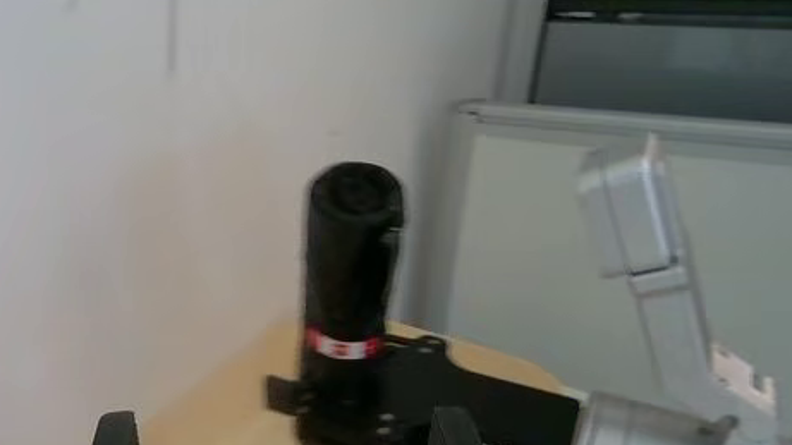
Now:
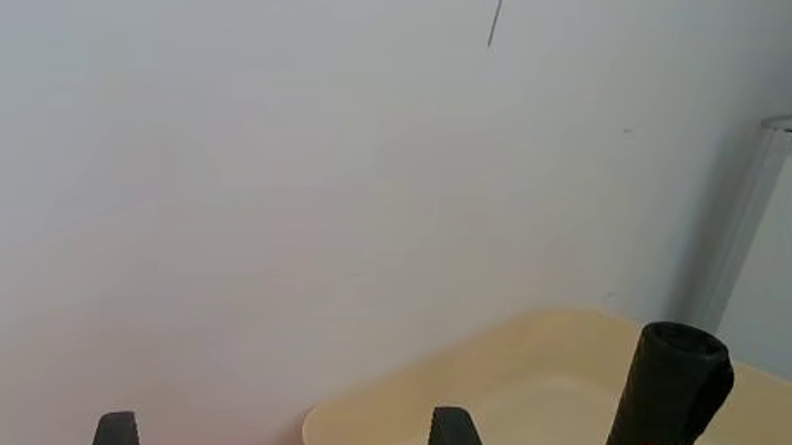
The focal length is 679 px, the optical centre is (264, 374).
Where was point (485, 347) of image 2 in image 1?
[236, 368]
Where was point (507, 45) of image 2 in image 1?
[191, 69]
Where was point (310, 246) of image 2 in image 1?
[7, 320]
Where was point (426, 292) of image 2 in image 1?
[160, 332]
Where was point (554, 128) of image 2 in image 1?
[259, 143]
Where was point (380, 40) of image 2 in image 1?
[38, 83]
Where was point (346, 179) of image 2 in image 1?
[34, 240]
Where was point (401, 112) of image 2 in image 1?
[84, 157]
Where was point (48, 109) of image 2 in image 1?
out of view
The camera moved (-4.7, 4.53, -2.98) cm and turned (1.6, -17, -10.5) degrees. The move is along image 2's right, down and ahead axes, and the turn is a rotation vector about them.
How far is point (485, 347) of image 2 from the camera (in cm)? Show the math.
Match in image 1: (236, 368)
Lens distortion: small
Without the rotation = (236, 368) rotated by (-1.6, 17, 10.5) degrees = (440, 401)
Parallax in y = 401 - 347 = 54 px
Pixels from centre = 401 - 374 = 27 px
Depth = (focal length × move down - pixels from centre × move ahead) / parallax = (679 × 4.53 - 27 × (-2.98)) / 54 = (3075.87 - (-80.46)) / 54 = 3156.33 / 54 = 58.5 cm
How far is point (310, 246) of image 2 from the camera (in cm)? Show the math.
Match in image 1: (7, 320)
Lens distortion: small
Without the rotation = (7, 320) rotated by (-1.6, 17, 10.5) degrees = (230, 317)
Parallax in x = 230 - 310 = -80 px
Pixels from centre = 230 - 264 = -34 px
Depth = (focal length × move right - pixels from centre × move ahead) / parallax = (679 × (-4.7) - (-34) × (-2.98)) / (-80) = (-3191.3 - 101.32) / (-80) = -3292.62 / (-80) = 41.2 cm
